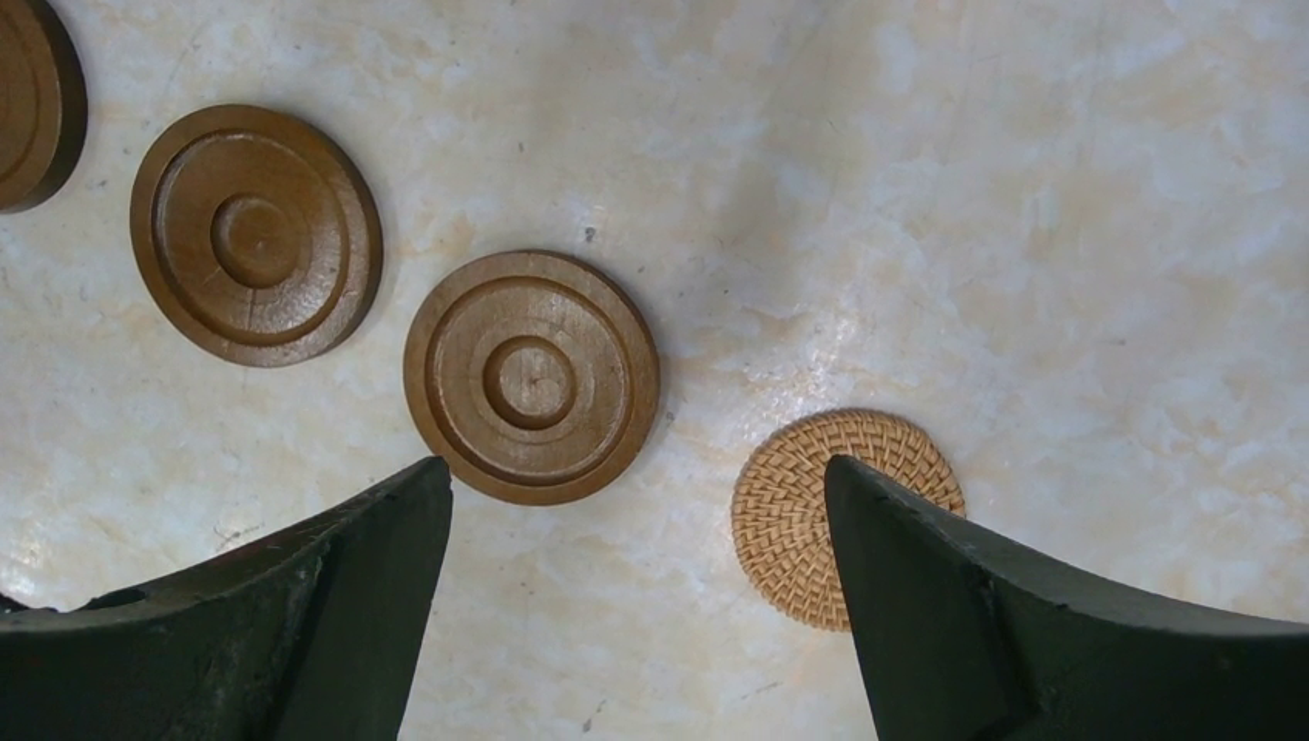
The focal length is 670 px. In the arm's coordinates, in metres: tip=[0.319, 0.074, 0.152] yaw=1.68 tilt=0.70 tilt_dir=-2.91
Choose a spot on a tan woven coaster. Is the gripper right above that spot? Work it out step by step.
Tan woven coaster: at (778, 510)
Spot straight below the gripper: (675, 368)
Gap right in the picture ≈ 0.046 m
Gap up in the picture ≈ -0.060 m
Picture right, in the arm's axes = (cos(yaw), sin(yaw)) = (cos(1.68), sin(1.68)) = (-0.109, 0.994)
Picture up, in the arm's axes = (-sin(yaw), cos(yaw)) = (-0.994, -0.109)
Move = gap right × picture right + gap up × picture up = 0.046 × (-0.109, 0.994) + (-0.060) × (-0.994, -0.109) = (0.055, 0.052) m
Goal = tip + move = (0.319, 0.074) + (0.055, 0.052) = (0.374, 0.126) m
Length of the move = √(0.055² + 0.052²) = 0.076 m
Lined up (within 0.02 m)? 0.076 ≥ 0.02, so no
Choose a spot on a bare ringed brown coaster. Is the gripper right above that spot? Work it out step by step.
Bare ringed brown coaster: at (42, 85)
Spot straight below the gripper: (675, 368)
Gap right in the picture ≈ -0.265 m
Gap up in the picture ≈ 0.115 m
Picture right, in the arm's axes = (cos(yaw), sin(yaw)) = (cos(1.68), sin(1.68)) = (-0.109, 0.994)
Picture up, in the arm's axes = (-sin(yaw), cos(yaw)) = (-0.994, -0.109)
Move = gap right × picture right + gap up × picture up = -0.265 × (-0.109, 0.994) + 0.115 × (-0.994, -0.109) = (-0.085, -0.276) m
Goal = tip + move = (0.319, 0.074) + (-0.085, -0.276) = (0.234, -0.202) m
Length of the move = √((-0.085)² + (-0.276)²) = 0.289 m
Lined up (within 0.02 m)? 0.289 ≥ 0.02, so no
